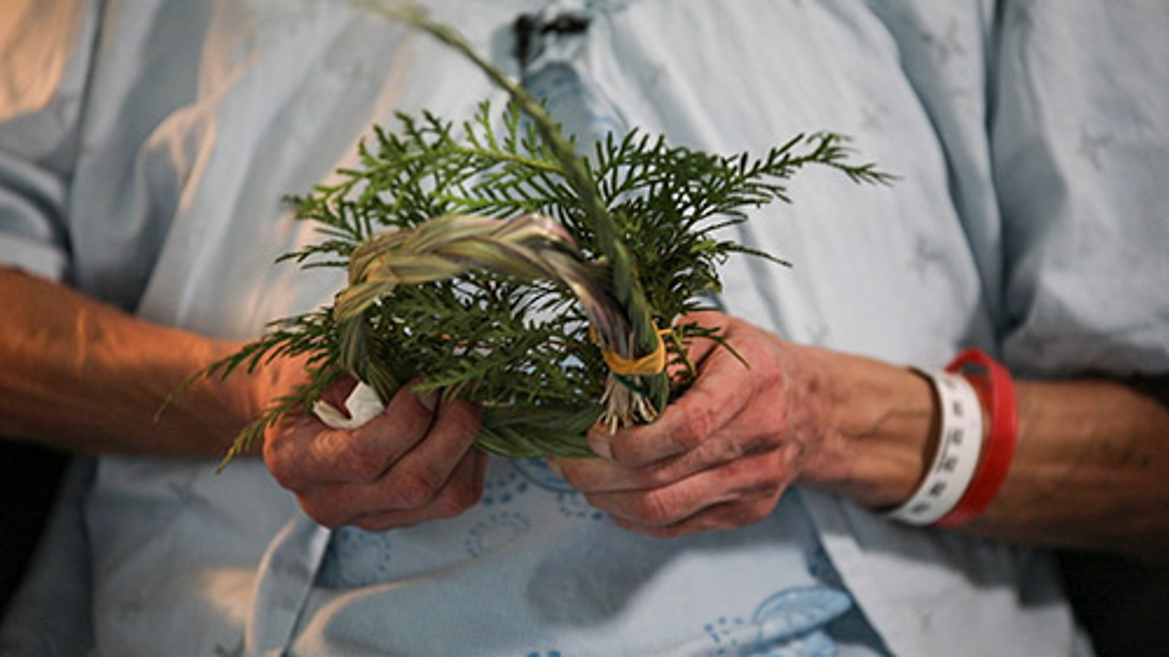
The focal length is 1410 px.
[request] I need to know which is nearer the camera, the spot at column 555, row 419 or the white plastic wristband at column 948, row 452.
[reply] spot at column 555, row 419
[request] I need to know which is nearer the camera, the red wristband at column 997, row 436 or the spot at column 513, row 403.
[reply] spot at column 513, row 403
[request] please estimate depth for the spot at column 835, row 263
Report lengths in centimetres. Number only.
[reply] 64.3
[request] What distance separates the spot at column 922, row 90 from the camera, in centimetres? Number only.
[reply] 68.3
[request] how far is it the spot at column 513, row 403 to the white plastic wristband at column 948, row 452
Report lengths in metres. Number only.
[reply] 0.218
